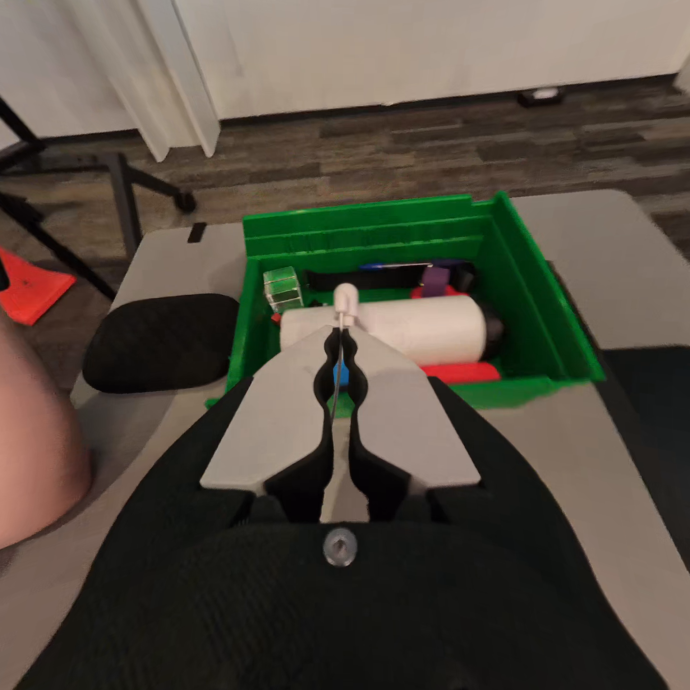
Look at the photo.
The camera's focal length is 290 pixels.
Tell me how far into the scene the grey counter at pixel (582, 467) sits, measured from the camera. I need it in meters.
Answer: The distance from the camera to the grey counter at pixel (582, 467) is 0.26 m.
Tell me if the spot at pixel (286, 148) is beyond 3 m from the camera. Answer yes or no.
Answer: No.
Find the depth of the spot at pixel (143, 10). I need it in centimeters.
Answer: The distance between the lens and the spot at pixel (143, 10) is 145 cm.
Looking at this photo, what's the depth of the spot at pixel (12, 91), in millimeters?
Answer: The depth of the spot at pixel (12, 91) is 1965 mm.
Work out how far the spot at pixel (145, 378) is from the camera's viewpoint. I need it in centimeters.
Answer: The z-distance from the camera to the spot at pixel (145, 378) is 32 cm.
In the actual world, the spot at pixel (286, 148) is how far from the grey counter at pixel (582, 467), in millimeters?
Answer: The spot at pixel (286, 148) and the grey counter at pixel (582, 467) are 2365 mm apart.
